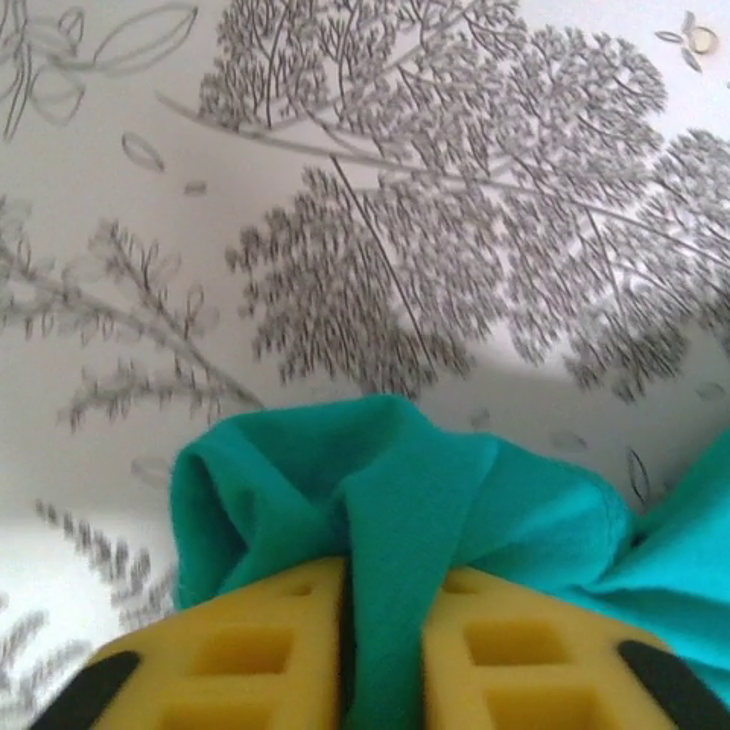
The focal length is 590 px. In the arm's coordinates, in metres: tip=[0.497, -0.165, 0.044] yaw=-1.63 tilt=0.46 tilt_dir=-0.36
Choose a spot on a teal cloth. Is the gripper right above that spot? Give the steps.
Teal cloth: pixel (393, 472)
Spot straight below the gripper: (378, 582)
Offset right in the picture ≈ 0.002 m
Offset up in the picture ≈ 0.018 m
Picture right, in the arm's axes = (cos(yaw), sin(yaw)) = (cos(-1.63), sin(-1.63)) = (-0.059, -0.998)
Picture up, in the arm's axes = (-sin(yaw), cos(yaw)) = (0.998, -0.059)
Move = offset right × picture right + offset up × picture up = 0.002 × (-0.059, -0.998) + 0.018 × (0.998, -0.059) = (0.018, -0.003) m
Goal = tip + move = (0.497, -0.165) + (0.018, -0.003) = (0.515, -0.168) m
Length of the move = √(0.018² + (-0.003)²) = 0.018 m
Lined up (within 0.02 m)? 0.018 < 0.02, so yes
